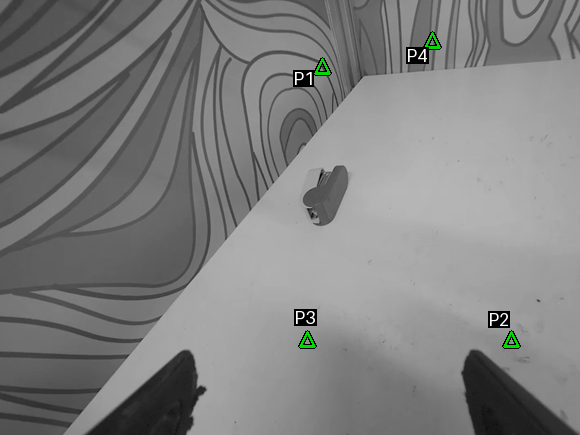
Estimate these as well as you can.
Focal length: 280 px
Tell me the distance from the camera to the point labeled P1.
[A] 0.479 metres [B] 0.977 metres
A
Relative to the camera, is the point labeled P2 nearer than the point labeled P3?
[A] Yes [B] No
A
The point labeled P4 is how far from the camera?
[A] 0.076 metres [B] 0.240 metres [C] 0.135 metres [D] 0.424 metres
D
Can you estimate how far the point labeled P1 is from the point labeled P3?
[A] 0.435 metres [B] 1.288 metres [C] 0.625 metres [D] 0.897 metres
A
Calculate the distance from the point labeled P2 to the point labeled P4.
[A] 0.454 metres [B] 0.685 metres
A
